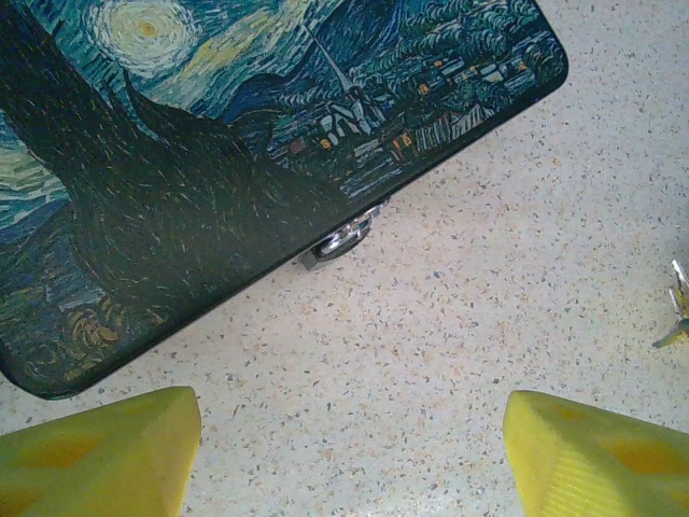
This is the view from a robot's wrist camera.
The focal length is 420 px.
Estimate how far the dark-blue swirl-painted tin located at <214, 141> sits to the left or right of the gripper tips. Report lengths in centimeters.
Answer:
Looks like 4.6 centimeters to the left.
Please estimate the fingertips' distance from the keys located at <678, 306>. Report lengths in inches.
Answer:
The keys located at <678, 306> is 12.5 inches away.
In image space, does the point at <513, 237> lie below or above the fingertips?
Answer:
In the picture, the point at <513, 237> is above the fingertips.
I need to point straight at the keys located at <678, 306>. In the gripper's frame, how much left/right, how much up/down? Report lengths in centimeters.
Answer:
Move 23.7 centimeters to the right and 9.5 centimeters down.
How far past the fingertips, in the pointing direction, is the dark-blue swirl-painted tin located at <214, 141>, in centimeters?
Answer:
About 7.3 centimeters, forward only.
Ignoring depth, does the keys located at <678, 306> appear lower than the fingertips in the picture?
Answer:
No.
